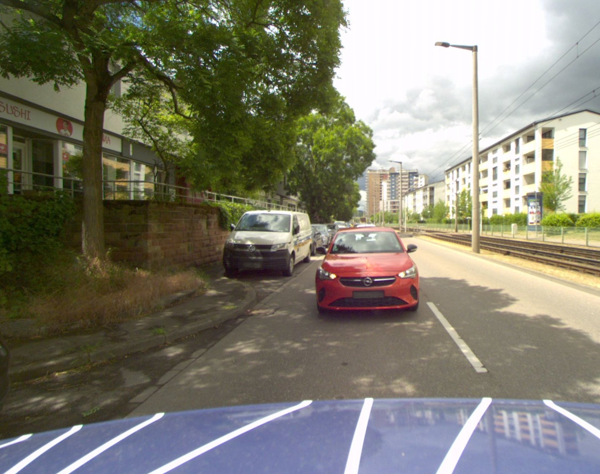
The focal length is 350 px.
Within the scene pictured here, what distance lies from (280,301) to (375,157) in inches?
1001

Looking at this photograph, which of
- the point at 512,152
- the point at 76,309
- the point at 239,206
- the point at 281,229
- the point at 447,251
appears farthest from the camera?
the point at 512,152

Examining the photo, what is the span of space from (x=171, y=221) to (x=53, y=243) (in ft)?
7.70

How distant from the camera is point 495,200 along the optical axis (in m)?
50.3

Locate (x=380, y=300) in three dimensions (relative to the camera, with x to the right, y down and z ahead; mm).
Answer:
(1225, 939, 5030)

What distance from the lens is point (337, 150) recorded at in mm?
29529

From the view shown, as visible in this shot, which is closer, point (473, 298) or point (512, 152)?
point (473, 298)

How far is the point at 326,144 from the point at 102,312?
86.5 feet

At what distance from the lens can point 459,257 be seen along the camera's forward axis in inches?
551

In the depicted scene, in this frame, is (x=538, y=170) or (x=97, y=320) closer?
(x=97, y=320)

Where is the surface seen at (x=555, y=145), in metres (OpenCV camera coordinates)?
(31.02, -11.04, 36.63)

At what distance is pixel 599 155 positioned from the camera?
35651 mm

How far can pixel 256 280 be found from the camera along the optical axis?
1063cm

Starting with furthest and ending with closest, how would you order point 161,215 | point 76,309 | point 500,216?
point 500,216, point 161,215, point 76,309

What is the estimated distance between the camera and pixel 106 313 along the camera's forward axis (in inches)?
218

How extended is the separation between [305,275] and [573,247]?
57.4ft

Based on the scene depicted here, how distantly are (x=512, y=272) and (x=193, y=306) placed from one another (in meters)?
8.54

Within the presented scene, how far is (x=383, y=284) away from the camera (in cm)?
512

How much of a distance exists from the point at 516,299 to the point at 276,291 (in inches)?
215

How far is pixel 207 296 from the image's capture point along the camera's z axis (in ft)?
25.1

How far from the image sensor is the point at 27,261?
23.0 ft

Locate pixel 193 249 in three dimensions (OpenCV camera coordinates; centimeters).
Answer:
(-282, 32, 1069)

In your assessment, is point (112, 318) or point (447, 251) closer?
point (112, 318)
